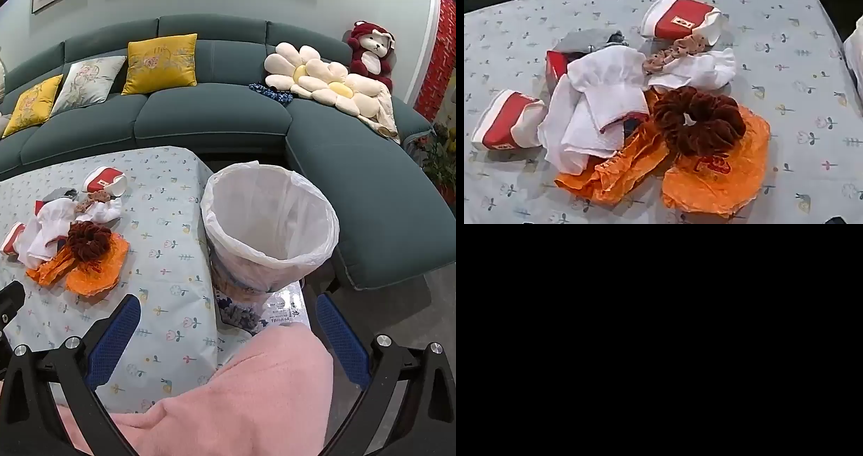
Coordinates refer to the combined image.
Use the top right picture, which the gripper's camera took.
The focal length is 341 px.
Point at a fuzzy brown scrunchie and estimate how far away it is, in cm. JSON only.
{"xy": [699, 118], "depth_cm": 32.8}
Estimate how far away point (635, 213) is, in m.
0.318
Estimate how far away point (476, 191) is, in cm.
34.6
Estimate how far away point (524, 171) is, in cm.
35.4
